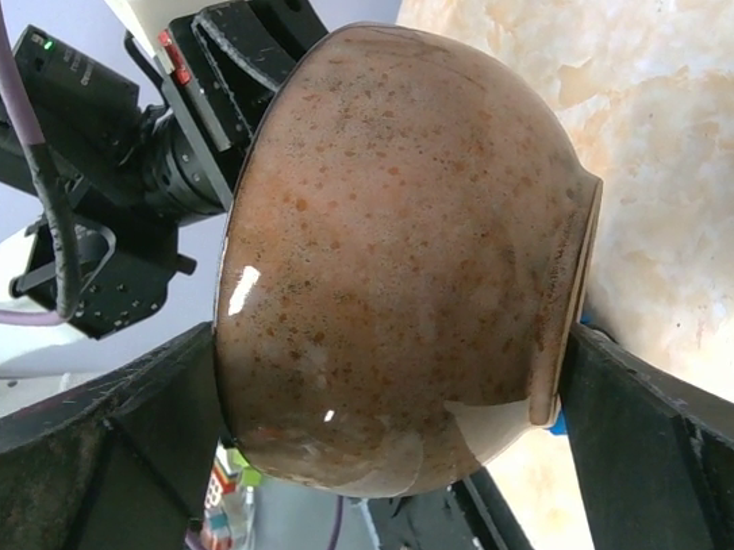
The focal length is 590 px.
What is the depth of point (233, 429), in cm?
12.3
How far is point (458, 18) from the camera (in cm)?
50.2
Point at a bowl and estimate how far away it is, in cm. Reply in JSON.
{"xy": [410, 231], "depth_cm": 11.1}
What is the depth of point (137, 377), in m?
0.102
